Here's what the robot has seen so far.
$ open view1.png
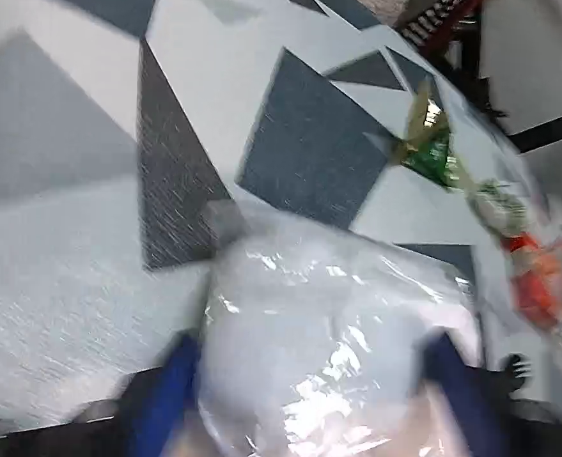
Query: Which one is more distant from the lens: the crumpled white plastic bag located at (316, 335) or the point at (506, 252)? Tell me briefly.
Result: The more distant is the point at (506, 252).
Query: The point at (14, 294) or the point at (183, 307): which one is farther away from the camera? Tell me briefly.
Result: It would be the point at (183, 307).
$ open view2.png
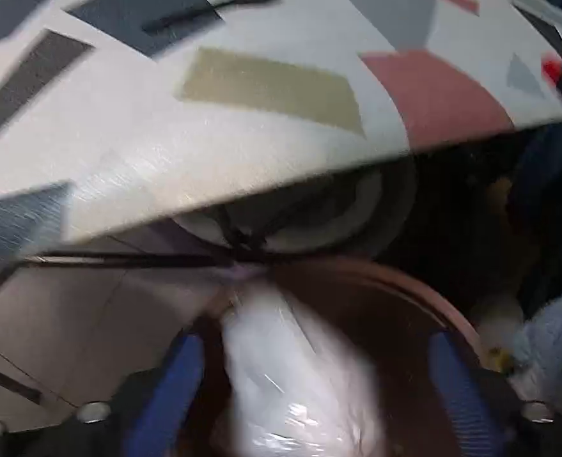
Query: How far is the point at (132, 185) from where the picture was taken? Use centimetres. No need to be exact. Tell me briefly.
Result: Approximately 14 cm.
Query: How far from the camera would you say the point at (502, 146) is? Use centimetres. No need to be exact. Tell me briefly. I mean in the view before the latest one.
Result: The camera is 53 cm from the point at (502, 146).
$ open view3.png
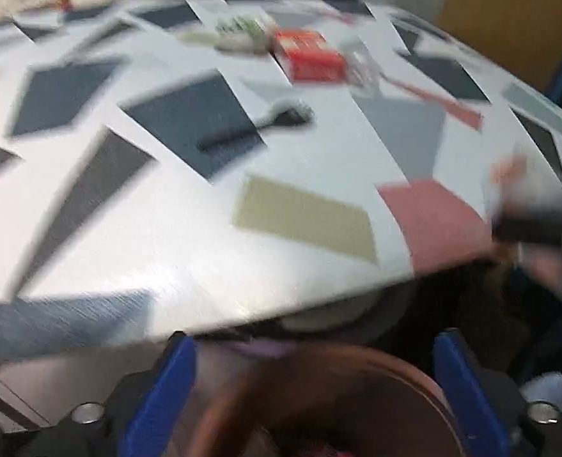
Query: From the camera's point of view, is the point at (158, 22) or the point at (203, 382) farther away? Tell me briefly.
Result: That's the point at (203, 382).
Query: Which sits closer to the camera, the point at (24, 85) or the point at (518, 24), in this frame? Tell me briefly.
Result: The nearer one is the point at (24, 85).
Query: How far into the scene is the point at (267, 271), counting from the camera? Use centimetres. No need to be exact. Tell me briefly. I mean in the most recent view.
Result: Its depth is about 21 cm.
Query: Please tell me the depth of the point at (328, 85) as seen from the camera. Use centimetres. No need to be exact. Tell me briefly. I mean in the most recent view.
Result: It's roughly 37 cm from the lens.
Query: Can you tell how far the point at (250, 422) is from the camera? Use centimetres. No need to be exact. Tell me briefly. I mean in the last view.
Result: About 37 cm from the camera.
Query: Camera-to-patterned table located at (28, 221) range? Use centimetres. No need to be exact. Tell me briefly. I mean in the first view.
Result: It's 12 cm away.
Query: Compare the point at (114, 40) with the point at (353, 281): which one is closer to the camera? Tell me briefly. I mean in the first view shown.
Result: The point at (353, 281) is the nearer one.
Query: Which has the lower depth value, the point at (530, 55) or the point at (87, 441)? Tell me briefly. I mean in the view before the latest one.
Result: Looks like the point at (87, 441).
